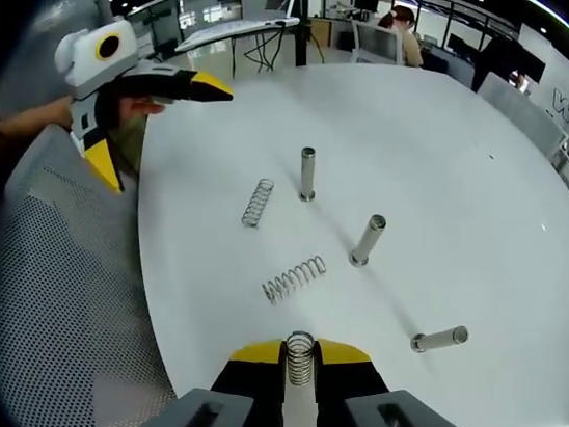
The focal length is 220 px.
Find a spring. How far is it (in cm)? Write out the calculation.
Position in the image: (278, 288)
Endpoints: (266, 295), (323, 261)
Size in pixels = √((323 - 266)² + (295 - 261)²) = 66 px
Real size ≈ 5.6 cm
Distance from the camera = focal length · real size / size in pixels = 220 · 5.6 / 66 = 18.7 cm
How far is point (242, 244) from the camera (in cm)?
19.6
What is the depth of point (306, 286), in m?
0.18
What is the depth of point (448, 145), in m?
0.28
